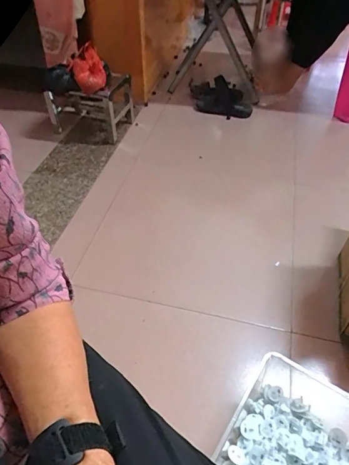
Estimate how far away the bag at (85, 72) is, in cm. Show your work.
Edge pixels: (81, 47), (103, 88)
Actual size ~ 17.4 cm
Size in pixels = sqrt((103 - 81)**2 + (88 - 47)**2) = 47 px
Focal length ~ 350 px
Distance from the camera = focal length * actual size / size in pixels = 350 * 17.4 / 47 = 129.6 cm
